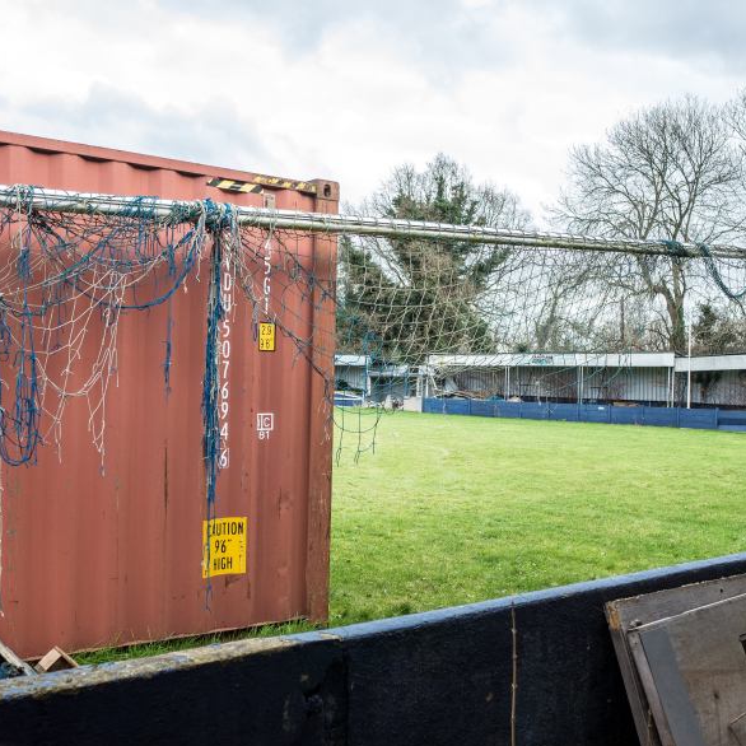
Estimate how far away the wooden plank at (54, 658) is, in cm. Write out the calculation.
Edges: (34, 669), (78, 663)
True span: about 19.4 cm
Span in the image = sqrt((78 - 34)^2 + (669 - 663)^2) = 44 px
Focal length: about 760 px
Depth = focal length * true span / span in the image = 760 * 19.4 / 44 = 335.1 cm
